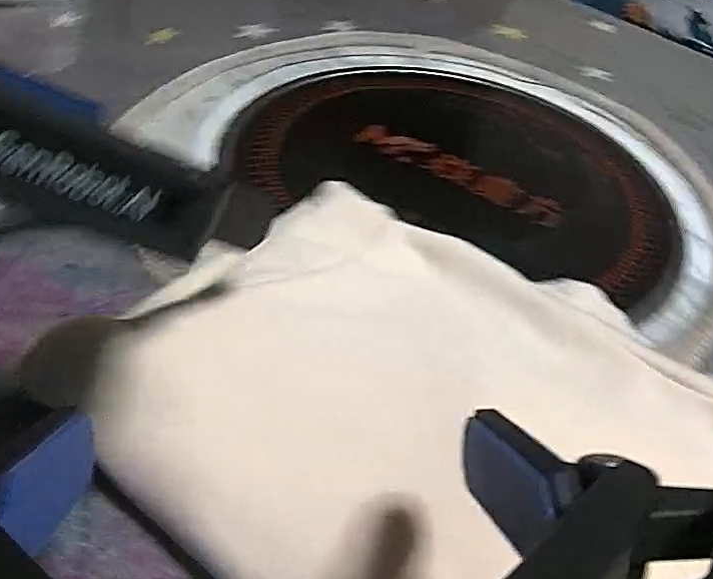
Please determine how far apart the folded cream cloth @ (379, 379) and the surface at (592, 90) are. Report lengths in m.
approx. 0.325 meters

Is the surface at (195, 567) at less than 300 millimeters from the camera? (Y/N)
Y

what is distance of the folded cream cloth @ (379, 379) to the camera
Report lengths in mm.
approx. 216 millimeters

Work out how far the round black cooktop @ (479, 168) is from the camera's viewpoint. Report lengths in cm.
approx. 37.1 centimeters

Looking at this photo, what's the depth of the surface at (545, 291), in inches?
approx. 10.5 inches

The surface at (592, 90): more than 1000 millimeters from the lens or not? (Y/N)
N

